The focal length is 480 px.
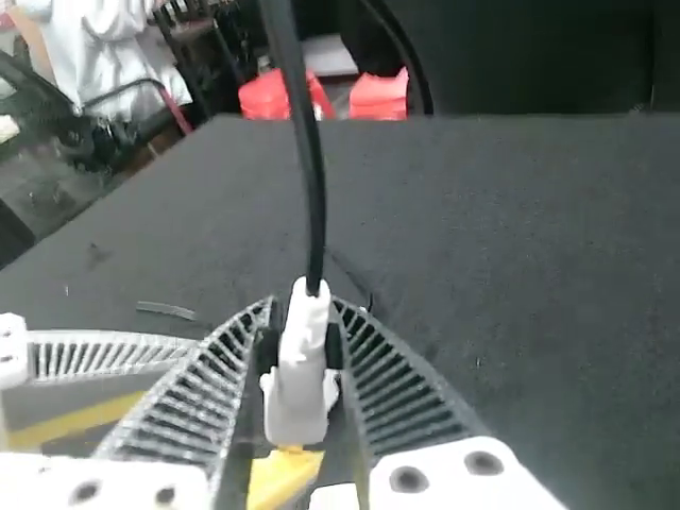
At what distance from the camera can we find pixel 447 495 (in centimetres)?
7.2

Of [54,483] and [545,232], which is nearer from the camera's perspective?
[54,483]

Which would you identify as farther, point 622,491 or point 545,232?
point 545,232

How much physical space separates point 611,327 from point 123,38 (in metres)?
1.56

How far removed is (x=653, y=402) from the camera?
21.6 cm

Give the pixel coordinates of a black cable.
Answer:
(302, 159)

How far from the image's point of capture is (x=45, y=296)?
494 millimetres

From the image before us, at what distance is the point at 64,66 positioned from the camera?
1.44 meters

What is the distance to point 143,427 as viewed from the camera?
8.5cm

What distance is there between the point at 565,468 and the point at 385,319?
130 millimetres

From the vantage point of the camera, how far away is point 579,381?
236 mm

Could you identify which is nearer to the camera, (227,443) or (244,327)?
(227,443)

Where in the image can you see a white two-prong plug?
(294,371)

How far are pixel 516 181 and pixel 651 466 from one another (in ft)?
0.75

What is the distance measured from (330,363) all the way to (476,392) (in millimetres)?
155

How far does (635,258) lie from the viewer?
281mm

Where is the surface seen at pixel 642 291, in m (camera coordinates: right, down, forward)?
(0.167, 0.024, 0.263)

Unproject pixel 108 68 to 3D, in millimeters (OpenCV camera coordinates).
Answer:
(-686, -546, 1478)

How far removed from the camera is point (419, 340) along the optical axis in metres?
0.29
